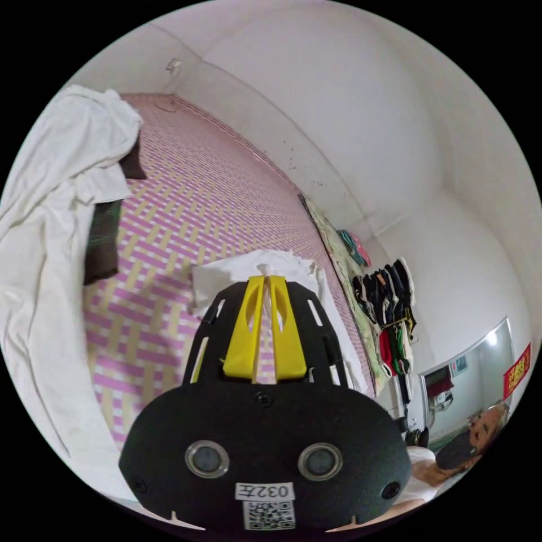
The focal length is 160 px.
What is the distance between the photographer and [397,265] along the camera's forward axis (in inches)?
46.93

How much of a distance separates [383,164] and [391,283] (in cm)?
181.2

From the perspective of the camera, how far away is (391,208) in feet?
7.174

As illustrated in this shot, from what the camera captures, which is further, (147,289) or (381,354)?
(381,354)

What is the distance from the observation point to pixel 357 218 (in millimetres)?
2377

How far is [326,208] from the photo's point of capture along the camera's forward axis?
7.303 feet

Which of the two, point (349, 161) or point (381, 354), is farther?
point (349, 161)

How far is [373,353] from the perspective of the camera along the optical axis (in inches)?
37.45

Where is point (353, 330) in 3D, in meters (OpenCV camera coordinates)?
(0.557, 0.379, 0.985)

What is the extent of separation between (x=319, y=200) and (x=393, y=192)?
133.7 cm

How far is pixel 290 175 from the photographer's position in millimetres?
1821

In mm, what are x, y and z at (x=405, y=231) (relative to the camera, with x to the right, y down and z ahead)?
(2438, -809, 2246)

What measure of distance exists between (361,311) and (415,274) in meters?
1.795

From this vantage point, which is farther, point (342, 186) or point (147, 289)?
point (342, 186)

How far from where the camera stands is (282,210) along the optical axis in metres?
1.082

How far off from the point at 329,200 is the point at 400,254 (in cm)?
156.6

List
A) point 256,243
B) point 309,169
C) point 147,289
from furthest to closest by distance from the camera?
point 309,169
point 256,243
point 147,289

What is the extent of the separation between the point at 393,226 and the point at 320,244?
87.40 inches

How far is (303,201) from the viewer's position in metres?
1.826

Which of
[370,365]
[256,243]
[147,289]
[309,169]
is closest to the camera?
[147,289]

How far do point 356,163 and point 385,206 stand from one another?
39.95 inches

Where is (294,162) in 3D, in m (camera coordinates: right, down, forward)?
(0.277, -1.413, 1.687)

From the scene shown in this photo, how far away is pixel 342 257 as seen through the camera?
168.3 centimetres
